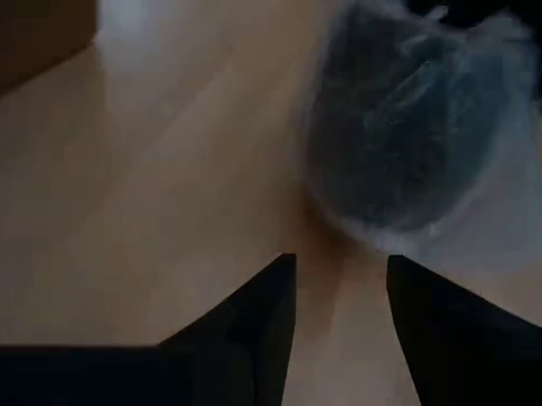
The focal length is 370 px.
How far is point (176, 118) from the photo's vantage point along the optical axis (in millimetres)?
243

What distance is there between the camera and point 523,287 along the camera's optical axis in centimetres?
25.0

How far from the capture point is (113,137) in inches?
8.61

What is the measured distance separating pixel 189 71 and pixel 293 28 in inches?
5.95

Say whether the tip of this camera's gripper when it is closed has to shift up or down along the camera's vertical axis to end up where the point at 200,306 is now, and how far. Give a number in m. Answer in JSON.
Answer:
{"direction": "down", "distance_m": 0.028}

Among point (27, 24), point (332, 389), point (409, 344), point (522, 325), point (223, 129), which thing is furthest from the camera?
point (223, 129)

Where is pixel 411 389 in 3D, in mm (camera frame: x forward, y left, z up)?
(178, -71, -95)

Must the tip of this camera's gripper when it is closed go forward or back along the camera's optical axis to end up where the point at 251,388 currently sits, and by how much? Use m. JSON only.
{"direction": "back", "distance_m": 0.052}

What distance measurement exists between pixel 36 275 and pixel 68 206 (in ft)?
0.120

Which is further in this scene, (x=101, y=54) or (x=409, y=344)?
(x=101, y=54)

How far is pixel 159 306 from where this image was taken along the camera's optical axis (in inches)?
6.63

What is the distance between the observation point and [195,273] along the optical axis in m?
0.183

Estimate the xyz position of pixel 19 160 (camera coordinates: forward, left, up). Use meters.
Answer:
(0.192, 0.124, 0.021)

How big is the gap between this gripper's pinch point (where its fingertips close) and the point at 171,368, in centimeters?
7.9

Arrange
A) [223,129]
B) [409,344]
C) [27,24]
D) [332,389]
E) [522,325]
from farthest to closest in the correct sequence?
1. [223,129]
2. [27,24]
3. [332,389]
4. [409,344]
5. [522,325]

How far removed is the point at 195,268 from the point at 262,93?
16.2 centimetres

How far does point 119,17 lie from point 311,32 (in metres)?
0.186

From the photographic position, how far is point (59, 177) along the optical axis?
0.634ft

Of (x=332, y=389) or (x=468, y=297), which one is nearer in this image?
(x=468, y=297)

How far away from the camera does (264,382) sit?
0.064 m

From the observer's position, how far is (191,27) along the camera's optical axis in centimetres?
31.5

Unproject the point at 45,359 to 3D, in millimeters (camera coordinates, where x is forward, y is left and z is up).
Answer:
(36, 21, -15)

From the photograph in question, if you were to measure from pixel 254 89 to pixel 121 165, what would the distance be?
12.6 centimetres

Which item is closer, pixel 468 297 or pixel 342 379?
pixel 468 297

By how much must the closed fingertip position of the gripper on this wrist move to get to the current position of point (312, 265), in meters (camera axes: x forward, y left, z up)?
(0.098, -0.003, -0.015)

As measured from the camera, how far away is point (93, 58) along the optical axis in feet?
0.834

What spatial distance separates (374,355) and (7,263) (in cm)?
17.3
